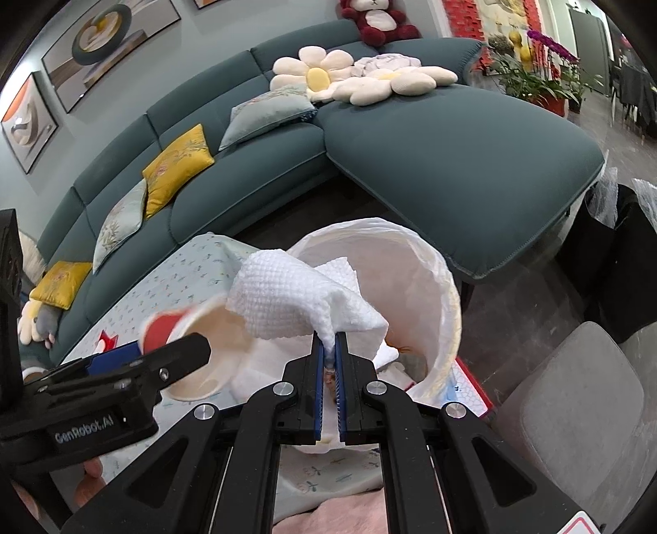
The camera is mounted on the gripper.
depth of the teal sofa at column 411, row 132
54.9 centimeters.
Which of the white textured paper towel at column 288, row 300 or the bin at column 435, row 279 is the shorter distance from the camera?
The white textured paper towel.
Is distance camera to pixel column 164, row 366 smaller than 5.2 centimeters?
No.
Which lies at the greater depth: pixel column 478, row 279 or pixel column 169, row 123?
Pixel column 169, row 123.
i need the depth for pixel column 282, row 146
84.6 centimeters.
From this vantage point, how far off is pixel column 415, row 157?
49.4 centimeters.
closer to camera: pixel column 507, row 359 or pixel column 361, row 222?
Pixel column 361, row 222.
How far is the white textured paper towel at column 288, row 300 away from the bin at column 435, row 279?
17.3 centimeters.
